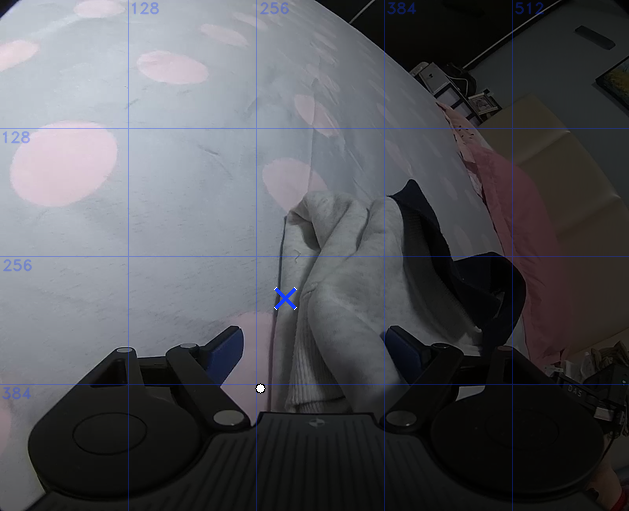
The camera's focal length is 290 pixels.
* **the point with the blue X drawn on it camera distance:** 171 millimetres.
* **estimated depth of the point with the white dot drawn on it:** 142 millimetres.
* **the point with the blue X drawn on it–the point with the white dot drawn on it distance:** 54 millimetres.
